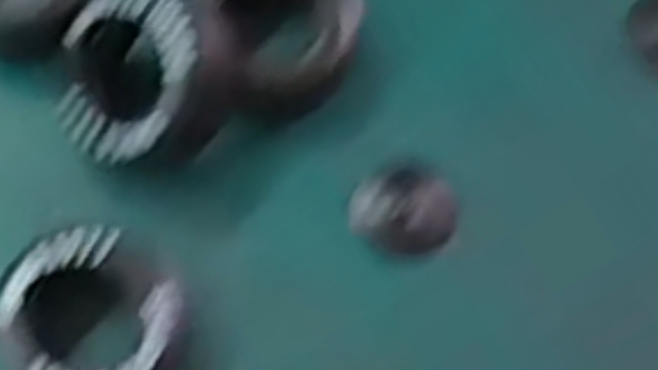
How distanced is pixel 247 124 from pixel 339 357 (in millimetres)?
72

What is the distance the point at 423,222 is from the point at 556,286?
0.04 metres

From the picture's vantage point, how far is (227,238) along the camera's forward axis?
384mm

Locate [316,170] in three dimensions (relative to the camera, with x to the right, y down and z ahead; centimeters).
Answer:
(-0.4, -0.4, 39.1)

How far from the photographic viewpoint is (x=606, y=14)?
0.41m

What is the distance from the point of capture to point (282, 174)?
0.39 metres

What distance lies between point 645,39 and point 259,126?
0.383ft

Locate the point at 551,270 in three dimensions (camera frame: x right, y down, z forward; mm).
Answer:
(60, 23, 380)

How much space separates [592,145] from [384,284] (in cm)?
7.2

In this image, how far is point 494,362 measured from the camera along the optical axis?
372 millimetres

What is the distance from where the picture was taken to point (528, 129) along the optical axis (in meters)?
0.40

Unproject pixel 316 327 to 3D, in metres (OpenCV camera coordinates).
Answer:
(-0.004, 0.039, 0.376)

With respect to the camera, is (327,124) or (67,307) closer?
(67,307)

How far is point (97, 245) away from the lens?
1.168 ft

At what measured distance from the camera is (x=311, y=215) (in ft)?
1.27

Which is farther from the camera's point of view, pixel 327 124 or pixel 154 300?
pixel 327 124

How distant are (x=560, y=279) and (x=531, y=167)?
0.03 m

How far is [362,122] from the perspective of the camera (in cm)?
39.7

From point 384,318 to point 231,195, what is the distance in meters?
0.06

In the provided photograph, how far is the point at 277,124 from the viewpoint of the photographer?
1.296ft

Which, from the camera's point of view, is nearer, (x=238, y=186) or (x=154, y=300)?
(x=154, y=300)
